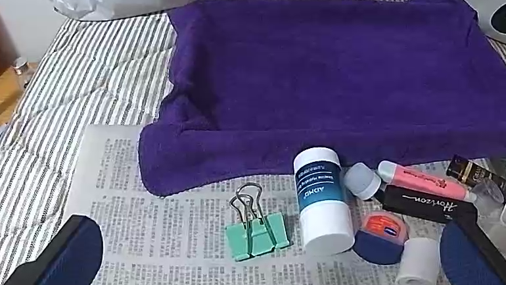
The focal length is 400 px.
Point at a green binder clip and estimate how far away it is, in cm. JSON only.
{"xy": [256, 233], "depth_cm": 27.5}
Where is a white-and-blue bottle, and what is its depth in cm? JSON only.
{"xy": [322, 200], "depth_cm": 27.3}
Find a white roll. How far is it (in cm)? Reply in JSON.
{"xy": [417, 264], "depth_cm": 24.1}
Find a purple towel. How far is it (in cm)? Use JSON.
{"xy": [332, 75], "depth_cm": 41.3}
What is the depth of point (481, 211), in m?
0.300
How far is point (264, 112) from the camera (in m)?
0.372
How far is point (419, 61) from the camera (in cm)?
43.6
